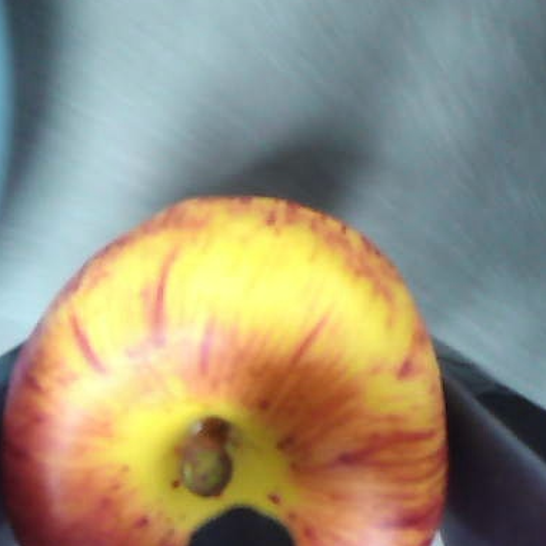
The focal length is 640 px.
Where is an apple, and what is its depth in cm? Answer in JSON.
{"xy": [237, 356], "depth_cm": 8.3}
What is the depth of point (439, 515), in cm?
9.2
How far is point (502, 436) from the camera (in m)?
0.091
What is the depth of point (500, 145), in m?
0.162
